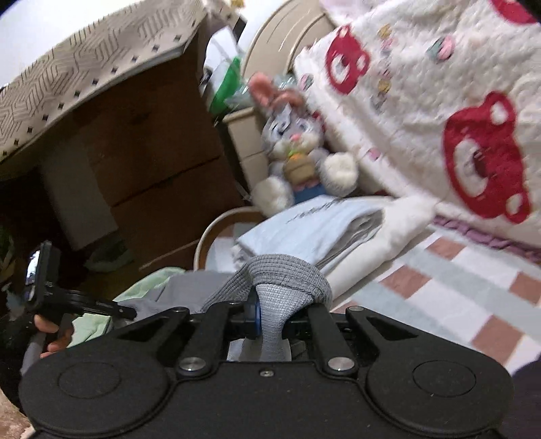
the camera and the point at column 111, row 159 more than 40 centimetres apart? Yes or no?
Yes.
Distance, the point at column 450, row 309 to the point at column 174, row 225, in cm?
64.8
Let me know the depth of the point at column 194, row 174. (Unit: cm)
61.9
